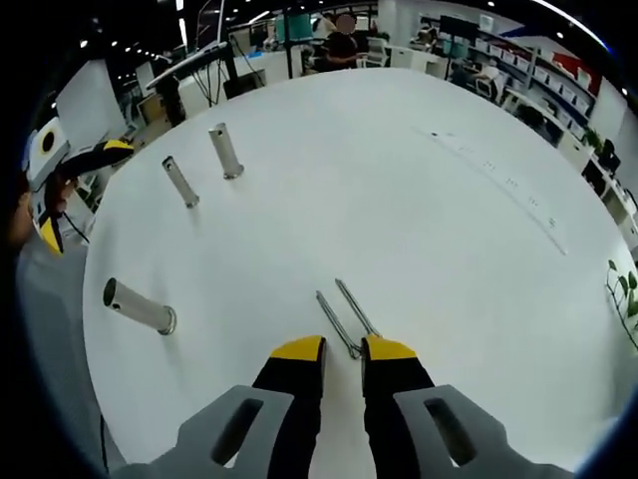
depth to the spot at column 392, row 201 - 18.7 centimetres.
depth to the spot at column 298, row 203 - 18.8 centimetres.
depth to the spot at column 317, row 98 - 35.2 centimetres.
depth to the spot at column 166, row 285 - 14.3 centimetres.
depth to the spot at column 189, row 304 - 13.5 centimetres.
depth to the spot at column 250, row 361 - 11.5 centimetres.
